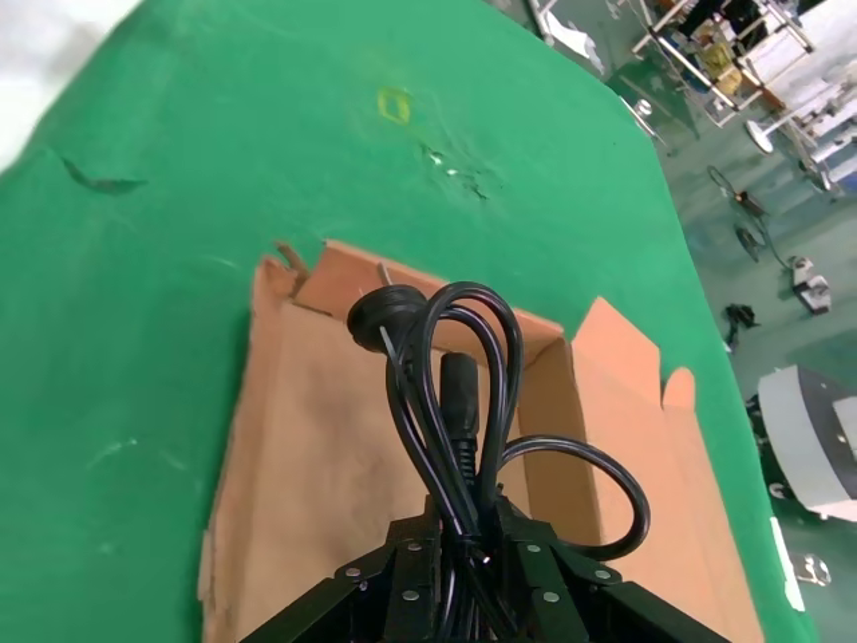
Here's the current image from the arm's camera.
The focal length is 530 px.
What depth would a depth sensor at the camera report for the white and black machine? Approximately 183.0 cm
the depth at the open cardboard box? Approximately 27.4 cm
